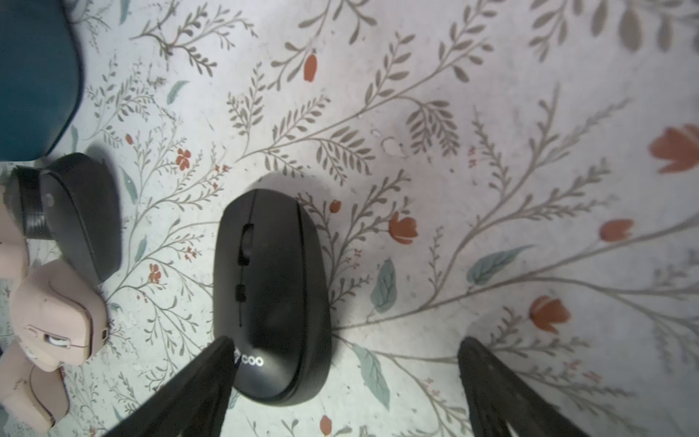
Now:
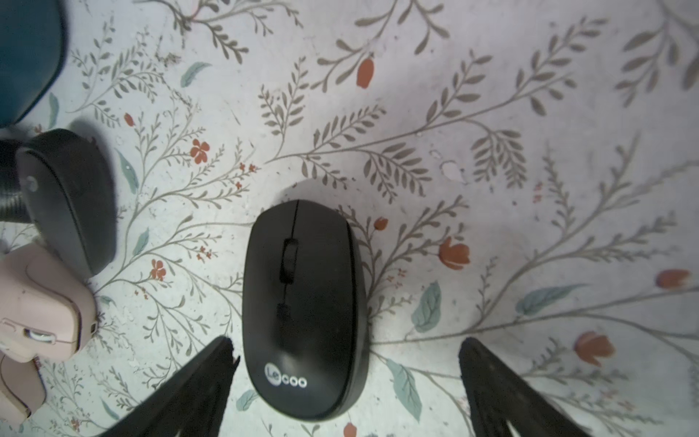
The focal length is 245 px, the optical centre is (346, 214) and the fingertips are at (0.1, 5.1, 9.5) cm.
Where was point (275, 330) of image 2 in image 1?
[235, 312]
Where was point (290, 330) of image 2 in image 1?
[247, 310]
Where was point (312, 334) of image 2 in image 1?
[266, 312]
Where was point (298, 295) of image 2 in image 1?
[253, 275]
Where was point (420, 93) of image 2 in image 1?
[357, 78]
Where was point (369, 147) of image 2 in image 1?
[319, 134]
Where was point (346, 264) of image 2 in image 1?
[296, 242]
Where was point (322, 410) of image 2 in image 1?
[279, 390]
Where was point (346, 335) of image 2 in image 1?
[298, 312]
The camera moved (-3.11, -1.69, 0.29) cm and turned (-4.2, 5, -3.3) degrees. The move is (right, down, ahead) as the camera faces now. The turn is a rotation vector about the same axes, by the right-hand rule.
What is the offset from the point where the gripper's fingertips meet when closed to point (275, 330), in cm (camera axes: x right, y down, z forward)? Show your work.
Match in image 1: (235, 312)
Lens distortion: small
Corrected for the turn = (235, 312) rotated by (4.2, -5, 3.3) degrees = (206, 288)
Disparity in x = 206 - 275 = -69 px
Pixels from centre = 206 - 346 = -140 px
Depth = (focal length · move right - pixels from centre · move ahead) / disparity = (245 · (-3.11) - (-140) · 0.29) / (-69) = (-761.95 - (-40.6)) / (-69) = -721.35 / (-69) = 10.5 cm
Right of the camera ≈ -3.0 cm
Down from the camera ≈ 4.6 cm
From the fingertips = (right, down, depth) - fingertips = (-3.0, 4.6, 10.5) - (0.1, 5.1, 9.5) = (-3.1, -0.5, 1.0) cm
Would closing now pinch that exact spot? maybe
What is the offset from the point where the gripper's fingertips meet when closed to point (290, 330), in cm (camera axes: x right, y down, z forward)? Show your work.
Match in image 1: (247, 310)
Lens distortion: small
Corrected for the turn = (247, 310) rotated by (4.2, -5, 3.3) degrees = (219, 287)
Disparity in x = 219 - 290 = -71 px
Pixels from centre = 219 - 346 = -127 px
Depth = (focal length · move right - pixels from centre · move ahead) / disparity = (245 · (-3.11) - (-127) · 0.29) / (-71) = (-761.95 - (-36.83)) / (-71) = -725.12 / (-71) = 10.2 cm
Right of the camera ≈ -2.3 cm
Down from the camera ≈ 4.5 cm
From the fingertips = (right, down, depth) - fingertips = (-2.3, 4.5, 10.2) - (0.1, 5.1, 9.5) = (-2.4, -0.6, 0.7) cm
Would closing now pinch that exact spot? maybe
